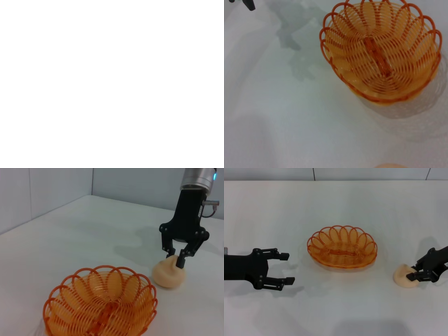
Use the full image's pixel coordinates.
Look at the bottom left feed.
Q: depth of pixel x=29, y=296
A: around 15.3 inches
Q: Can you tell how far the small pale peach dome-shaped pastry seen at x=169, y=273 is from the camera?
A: around 17.4 inches
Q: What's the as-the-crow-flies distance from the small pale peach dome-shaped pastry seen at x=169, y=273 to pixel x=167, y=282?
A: around 0.7 inches
